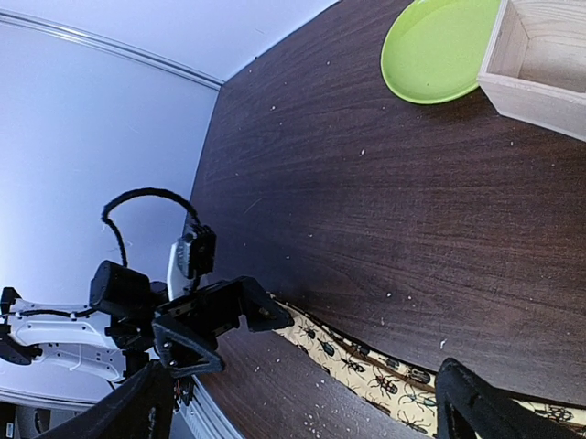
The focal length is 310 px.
Operator: After a horizontal flip of this frame, like a selfie preview, where would the wooden tray at (519, 84) appear: right or left?
Robot: Left
Operator: Of two statements, 'the wooden tray at (519, 84) is left of the centre' and 'the wooden tray at (519, 84) is right of the centre', which is true, the second or the first?
Robot: The second
